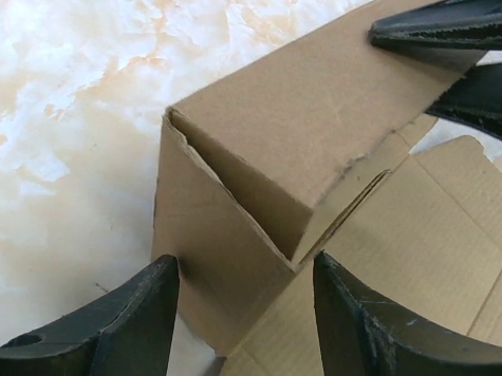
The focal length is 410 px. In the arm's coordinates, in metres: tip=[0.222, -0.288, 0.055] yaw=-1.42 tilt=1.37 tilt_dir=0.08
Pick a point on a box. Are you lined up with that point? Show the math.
Box: at (285, 163)
Where the gripper would land if it went straight down: (243, 263)
Error right in the picture: about -0.007 m (measured in the arm's xy plane; from this camera angle, the point appears right of the landing spot)
Error up in the picture: about 0.005 m
Picture right, in the arm's axes = (cos(yaw), sin(yaw)) = (cos(-1.42), sin(-1.42)) = (0.150, -0.989)
Picture up, in the arm's axes = (-sin(yaw), cos(yaw)) = (0.989, 0.150)
Move = error right * picture right + error up * picture up = -0.007 * (0.150, -0.989) + 0.005 * (0.989, 0.150) = (0.004, 0.008) m
Goal = tip + move = (0.222, -0.288) + (0.004, 0.008) = (0.226, -0.280) m
Length of the move = sqrt(0.004^2 + 0.008^2) = 0.009 m
Lined up (within 0.02 m)? 0.009 < 0.02, so yes
